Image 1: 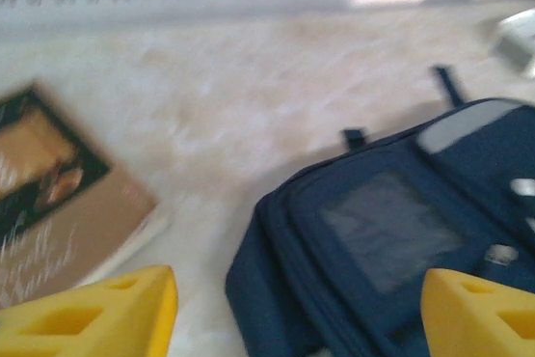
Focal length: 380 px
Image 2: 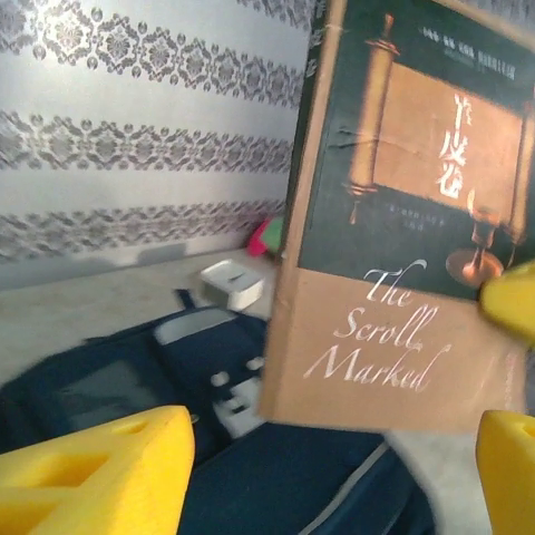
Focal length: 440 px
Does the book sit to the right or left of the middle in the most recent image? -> Right.
